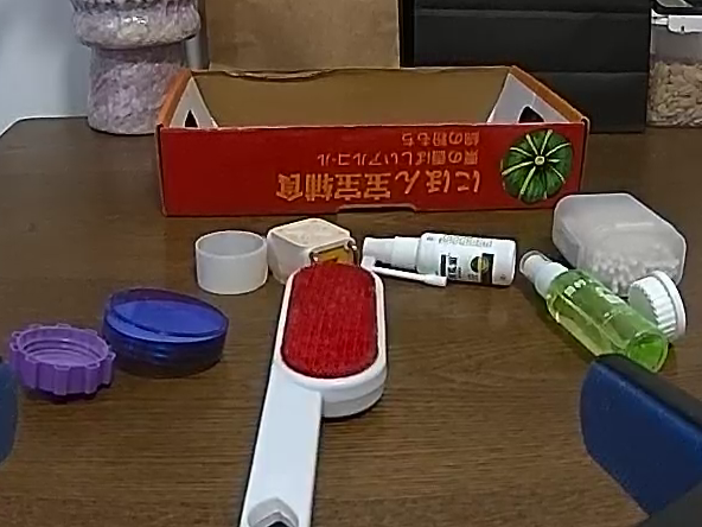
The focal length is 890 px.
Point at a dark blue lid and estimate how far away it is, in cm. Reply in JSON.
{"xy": [164, 330], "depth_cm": 43.5}
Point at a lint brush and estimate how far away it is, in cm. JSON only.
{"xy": [325, 372], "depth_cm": 39.4}
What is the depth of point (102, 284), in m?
0.550
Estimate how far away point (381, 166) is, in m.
0.654
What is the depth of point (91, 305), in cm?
52.1
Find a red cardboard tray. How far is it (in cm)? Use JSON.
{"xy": [372, 170], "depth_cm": 65.4}
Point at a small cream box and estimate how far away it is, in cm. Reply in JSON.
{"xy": [308, 243], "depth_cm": 53.0}
